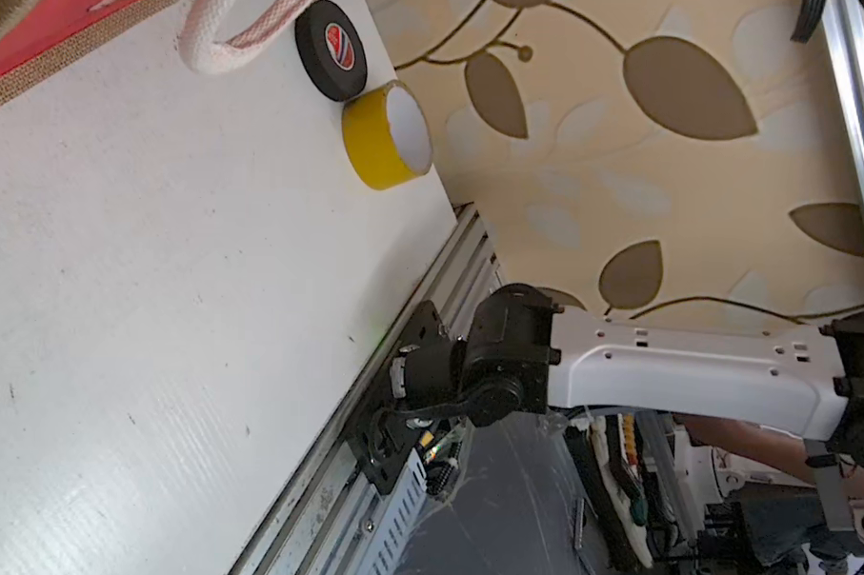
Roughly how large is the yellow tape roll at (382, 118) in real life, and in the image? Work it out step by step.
Physical span ~ 8.4 cm
Opposite edges: (369, 92), (403, 181)
Span in the image = sqrt((403 - 369)**2 + (181 - 92)**2) = 95 px
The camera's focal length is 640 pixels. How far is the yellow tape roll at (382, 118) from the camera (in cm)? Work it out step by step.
Distance from the camera = focal length * physical span / span in the image = 640 * 8.4 / 95 = 56.6 cm
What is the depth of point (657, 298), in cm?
78.5
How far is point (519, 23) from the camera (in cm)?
71.2
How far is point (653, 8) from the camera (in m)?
0.652
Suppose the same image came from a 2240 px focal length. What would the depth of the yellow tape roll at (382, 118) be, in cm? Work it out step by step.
Distance from the camera = focal length * physical span / span in the image = 2240 * 8.4 / 95 = 198.1 cm
